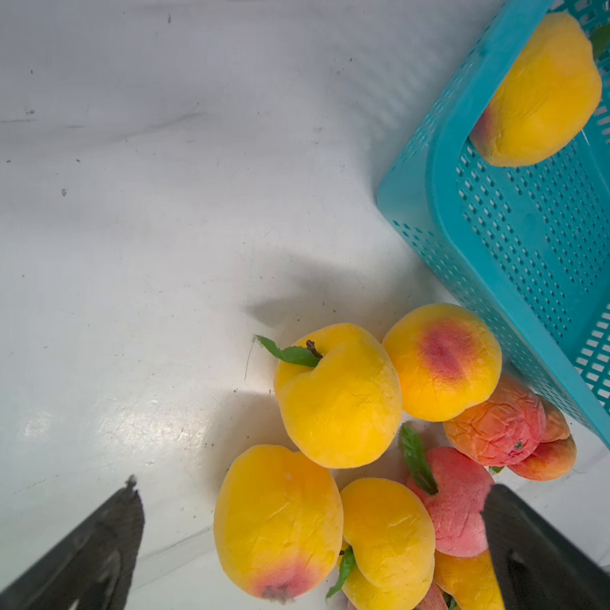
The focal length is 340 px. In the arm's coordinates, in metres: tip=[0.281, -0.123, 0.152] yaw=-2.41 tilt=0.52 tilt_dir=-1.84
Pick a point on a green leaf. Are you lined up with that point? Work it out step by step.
Green leaf: pixel (412, 446)
Spot straight below the gripper: (207, 350)
Gap right in the image ~ 0.158 m
Gap up in the image ~ -0.095 m
Image right, in the arm's axes = (cos(yaw), sin(yaw)) = (cos(-2.41), sin(-2.41)) = (-0.744, -0.668)
Image up, in the arm's axes = (-sin(yaw), cos(yaw)) = (0.668, -0.744)
Move = gap right * image right + gap up * image up = 0.158 * (-0.744, -0.668) + (-0.095) * (0.668, -0.744) = (-0.181, -0.035) m
Target = tip + move = (0.281, -0.123) + (-0.181, -0.035) = (0.100, -0.158) m
Distance to move = sqrt((-0.181)**2 + (-0.035)**2) = 0.184 m
Lined up (within 0.02 m)? 0.184 >= 0.02, so no
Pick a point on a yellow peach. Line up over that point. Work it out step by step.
Yellow peach: pixel (337, 399)
Spot straight below the gripper: (207, 350)
Gap right in the image ~ 0.051 m
Gap up in the image ~ -0.009 m
Image right, in the arm's axes = (cos(yaw), sin(yaw)) = (cos(-2.41), sin(-2.41)) = (-0.744, -0.668)
Image up, in the arm's axes = (-sin(yaw), cos(yaw)) = (0.668, -0.744)
Move = gap right * image right + gap up * image up = 0.051 * (-0.744, -0.668) + (-0.009) * (0.668, -0.744) = (-0.044, -0.027) m
Target = tip + move = (0.281, -0.123) + (-0.044, -0.027) = (0.237, -0.150) m
Distance to move = sqrt((-0.044)**2 + (-0.027)**2) = 0.052 m
Lined up before the move (within 0.02 m)? 0.052 >= 0.02, so no
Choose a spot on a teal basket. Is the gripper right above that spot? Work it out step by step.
Teal basket: pixel (609, 252)
Spot straight below the gripper: (207, 350)
Gap right in the image ~ 0.415 m
Gap up in the image ~ 0.045 m
Image right, in the arm's axes = (cos(yaw), sin(yaw)) = (cos(-2.41), sin(-2.41)) = (-0.744, -0.668)
Image up, in the arm's axes = (-sin(yaw), cos(yaw)) = (0.668, -0.744)
Move = gap right * image right + gap up * image up = 0.415 * (-0.744, -0.668) + 0.045 * (0.668, -0.744) = (-0.279, -0.311) m
Target = tip + move = (0.281, -0.123) + (-0.279, -0.311) = (0.002, -0.434) m
Distance to move = sqrt((-0.279)**2 + (-0.311)**2) = 0.418 m
Lined up (within 0.02 m)? 0.418 >= 0.02, so no
